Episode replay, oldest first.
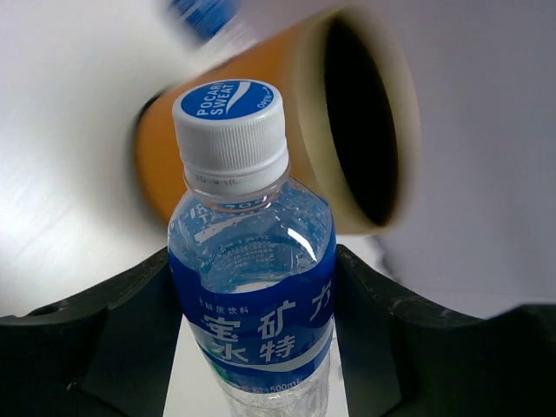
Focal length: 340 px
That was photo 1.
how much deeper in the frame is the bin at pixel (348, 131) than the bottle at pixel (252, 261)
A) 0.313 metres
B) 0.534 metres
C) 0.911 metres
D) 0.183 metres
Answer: A
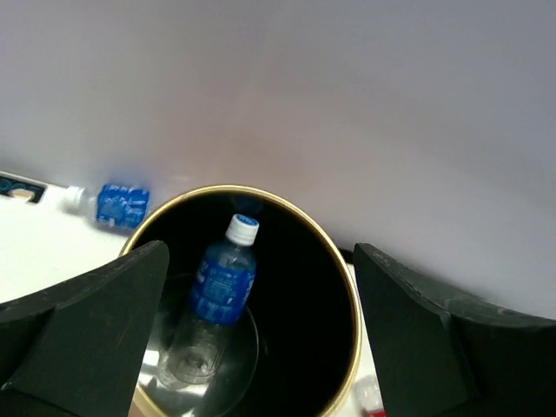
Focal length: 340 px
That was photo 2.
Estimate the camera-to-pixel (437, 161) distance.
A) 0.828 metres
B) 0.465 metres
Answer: B
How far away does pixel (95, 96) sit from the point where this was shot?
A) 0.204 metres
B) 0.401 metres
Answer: B
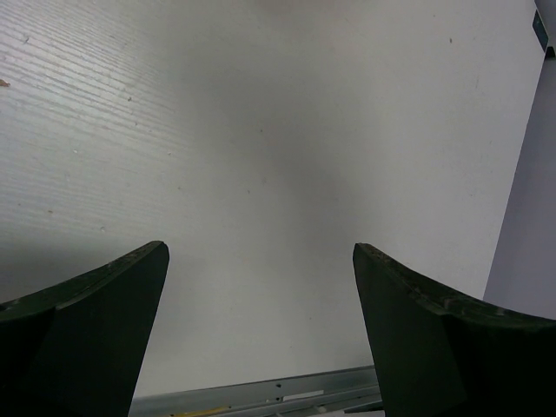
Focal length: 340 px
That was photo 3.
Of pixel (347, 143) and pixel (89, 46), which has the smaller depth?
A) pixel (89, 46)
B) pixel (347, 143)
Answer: A
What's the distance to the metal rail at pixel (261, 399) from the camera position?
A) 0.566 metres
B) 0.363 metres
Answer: B
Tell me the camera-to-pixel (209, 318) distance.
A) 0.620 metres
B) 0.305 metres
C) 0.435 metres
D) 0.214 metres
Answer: B
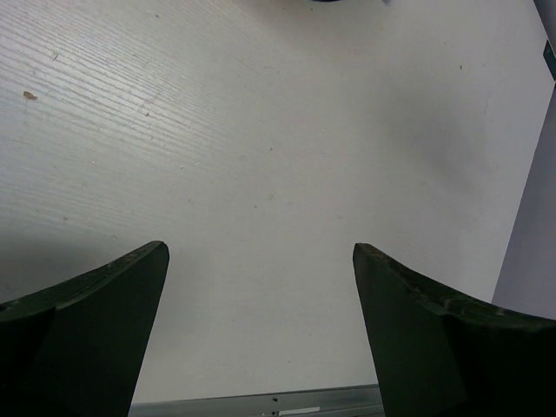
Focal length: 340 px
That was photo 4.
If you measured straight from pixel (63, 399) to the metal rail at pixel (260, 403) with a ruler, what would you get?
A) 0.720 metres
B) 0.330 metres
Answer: B
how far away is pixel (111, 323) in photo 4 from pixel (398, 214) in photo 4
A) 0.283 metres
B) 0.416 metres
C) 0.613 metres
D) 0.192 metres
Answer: B
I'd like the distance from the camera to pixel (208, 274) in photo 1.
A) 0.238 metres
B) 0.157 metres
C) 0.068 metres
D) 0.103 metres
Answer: D
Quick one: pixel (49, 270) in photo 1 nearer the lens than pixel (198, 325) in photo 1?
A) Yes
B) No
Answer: B
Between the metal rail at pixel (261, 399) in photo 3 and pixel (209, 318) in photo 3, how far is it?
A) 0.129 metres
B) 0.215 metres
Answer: A
